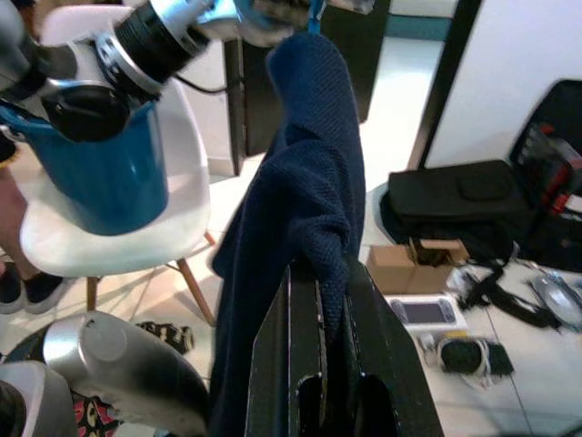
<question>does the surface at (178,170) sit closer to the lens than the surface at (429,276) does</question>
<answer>yep</answer>
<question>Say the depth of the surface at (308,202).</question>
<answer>90 mm</answer>
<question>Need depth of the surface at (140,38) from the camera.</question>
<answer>312 mm</answer>
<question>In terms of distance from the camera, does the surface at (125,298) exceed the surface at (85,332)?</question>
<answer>yep</answer>
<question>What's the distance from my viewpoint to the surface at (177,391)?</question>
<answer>450 mm</answer>
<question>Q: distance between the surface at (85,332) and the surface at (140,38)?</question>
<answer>277 mm</answer>
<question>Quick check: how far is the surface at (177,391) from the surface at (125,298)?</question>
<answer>892 mm</answer>
